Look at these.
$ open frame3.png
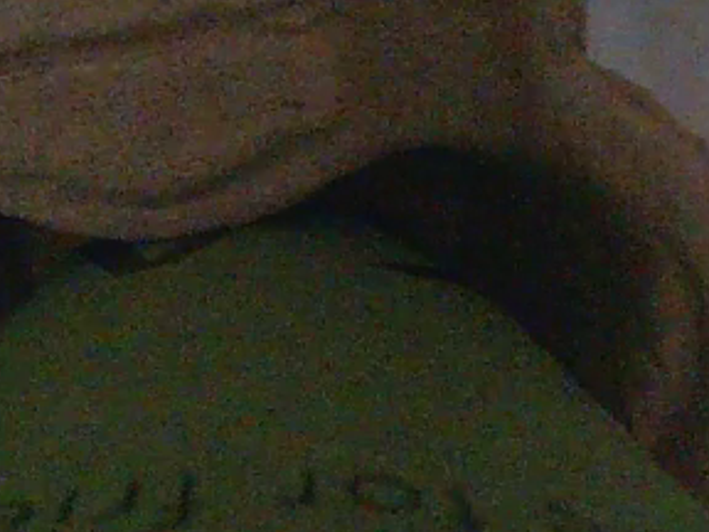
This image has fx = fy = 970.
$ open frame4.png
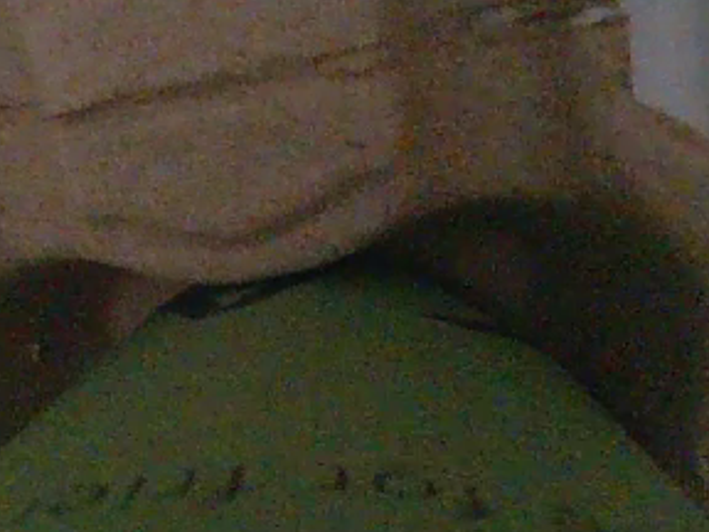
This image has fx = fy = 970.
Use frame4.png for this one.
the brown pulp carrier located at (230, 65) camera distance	8.3 cm.
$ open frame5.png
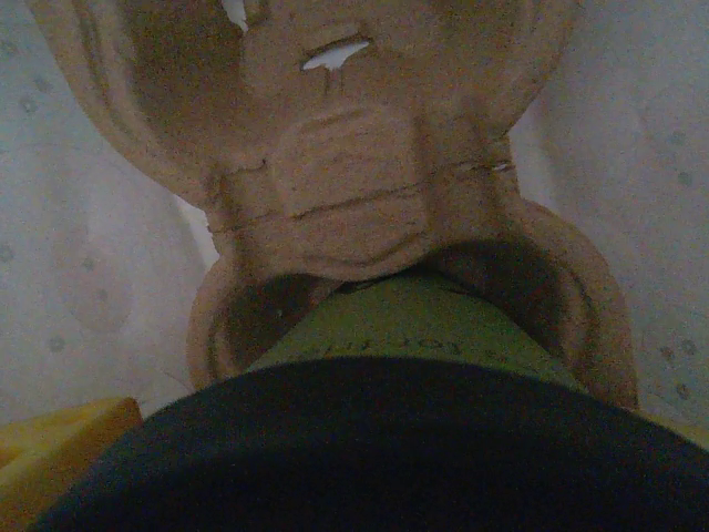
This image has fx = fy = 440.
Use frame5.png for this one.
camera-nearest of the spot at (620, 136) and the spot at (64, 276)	The spot at (620, 136).
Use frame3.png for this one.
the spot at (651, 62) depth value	12.2 cm.
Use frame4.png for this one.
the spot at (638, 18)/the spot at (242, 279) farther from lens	The spot at (638, 18).
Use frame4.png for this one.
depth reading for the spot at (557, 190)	8.7 cm.
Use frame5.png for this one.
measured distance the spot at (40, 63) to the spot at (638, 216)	18.7 cm.
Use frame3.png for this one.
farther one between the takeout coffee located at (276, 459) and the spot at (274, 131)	The spot at (274, 131).
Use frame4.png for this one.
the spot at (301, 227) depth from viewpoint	8.5 cm.
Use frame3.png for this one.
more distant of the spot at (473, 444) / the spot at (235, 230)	The spot at (235, 230).
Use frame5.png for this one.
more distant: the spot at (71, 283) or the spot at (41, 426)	The spot at (71, 283).
